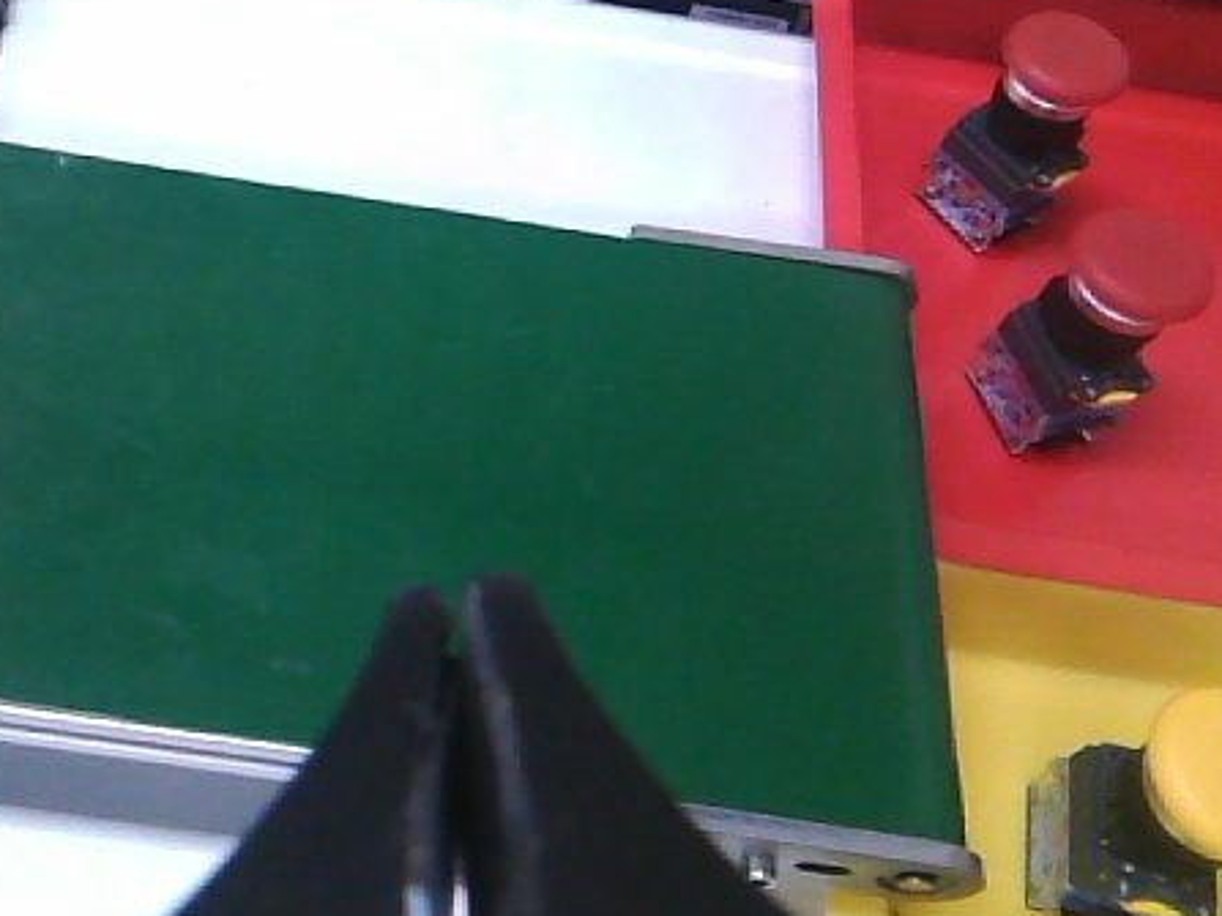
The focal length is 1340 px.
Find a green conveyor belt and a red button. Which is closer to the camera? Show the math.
Green conveyor belt: at (75, 433), depth ≈ 31.3 cm
Red button: at (1059, 53), depth ≈ 40.9 cm
Depths: 31.3 < 40.9
Closer to the camera: green conveyor belt
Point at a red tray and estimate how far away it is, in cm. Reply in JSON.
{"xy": [1206, 496], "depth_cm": 41.0}
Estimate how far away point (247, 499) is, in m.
0.308
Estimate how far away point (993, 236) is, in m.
0.451
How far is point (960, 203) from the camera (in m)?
0.457
